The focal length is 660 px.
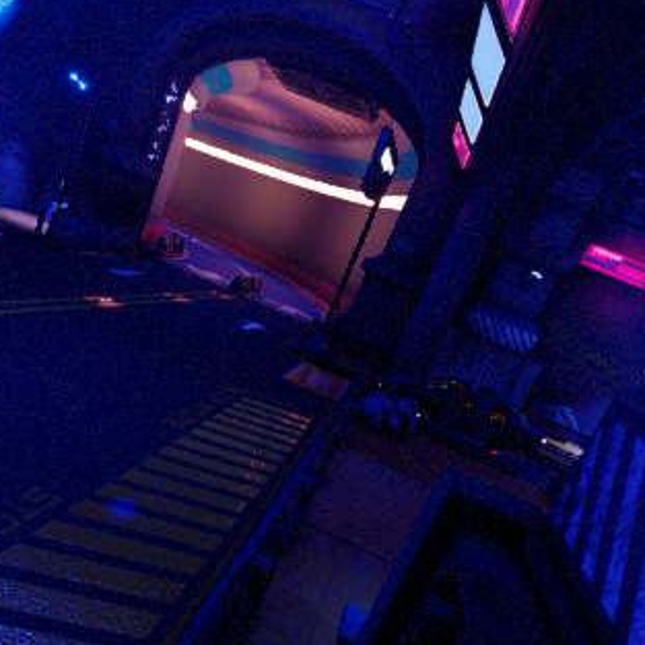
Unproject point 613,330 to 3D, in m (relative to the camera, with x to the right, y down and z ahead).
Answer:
(12.29, 0.69, 29.91)

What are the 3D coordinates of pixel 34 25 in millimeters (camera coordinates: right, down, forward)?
(-11583, -11395, 27961)

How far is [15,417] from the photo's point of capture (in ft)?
31.1

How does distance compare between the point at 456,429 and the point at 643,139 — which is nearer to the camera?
the point at 456,429

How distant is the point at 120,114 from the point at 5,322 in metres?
19.8

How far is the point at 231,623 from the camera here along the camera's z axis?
565 cm

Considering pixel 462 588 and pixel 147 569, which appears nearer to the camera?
pixel 462 588

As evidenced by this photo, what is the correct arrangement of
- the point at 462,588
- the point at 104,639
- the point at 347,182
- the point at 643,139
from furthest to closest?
the point at 347,182 → the point at 643,139 → the point at 104,639 → the point at 462,588

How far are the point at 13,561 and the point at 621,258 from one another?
27.8 metres

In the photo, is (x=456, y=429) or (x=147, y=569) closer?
(x=147, y=569)

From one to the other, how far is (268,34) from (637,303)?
2017 centimetres

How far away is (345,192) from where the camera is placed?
5743cm

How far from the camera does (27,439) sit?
29.2ft

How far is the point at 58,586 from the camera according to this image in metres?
6.03

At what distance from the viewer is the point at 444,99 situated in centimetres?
2949

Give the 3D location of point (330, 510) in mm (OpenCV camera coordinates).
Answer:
(117, 3120, 10503)

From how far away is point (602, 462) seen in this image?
3844mm

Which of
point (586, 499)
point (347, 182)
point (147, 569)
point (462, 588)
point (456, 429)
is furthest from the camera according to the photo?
point (347, 182)

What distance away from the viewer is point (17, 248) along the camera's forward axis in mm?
22697

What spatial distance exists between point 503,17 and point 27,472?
12157 mm

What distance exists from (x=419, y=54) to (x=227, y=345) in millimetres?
15477

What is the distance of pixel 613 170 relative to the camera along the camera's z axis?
2530cm

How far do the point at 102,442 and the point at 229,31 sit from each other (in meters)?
27.5
